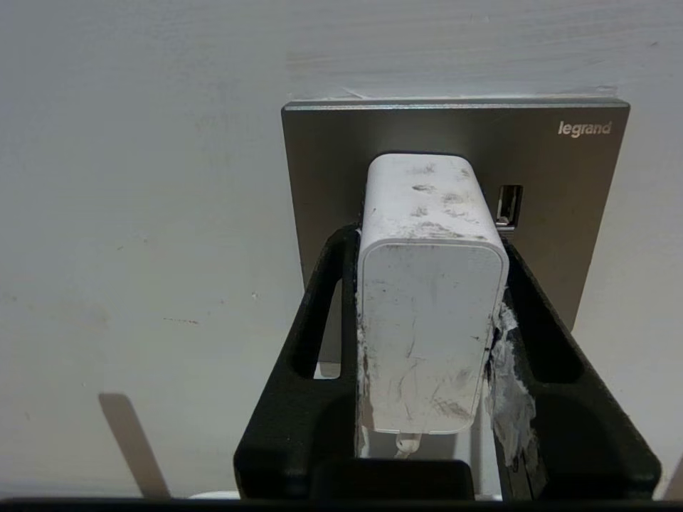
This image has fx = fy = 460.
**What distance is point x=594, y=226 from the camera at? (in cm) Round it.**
Approximately 12 cm

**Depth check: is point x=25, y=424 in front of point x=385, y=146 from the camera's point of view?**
No

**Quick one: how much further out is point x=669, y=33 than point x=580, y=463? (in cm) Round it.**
Approximately 4 cm

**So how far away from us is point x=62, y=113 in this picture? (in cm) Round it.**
Approximately 13 cm

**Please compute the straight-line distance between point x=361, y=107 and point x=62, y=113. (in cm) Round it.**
Approximately 8 cm

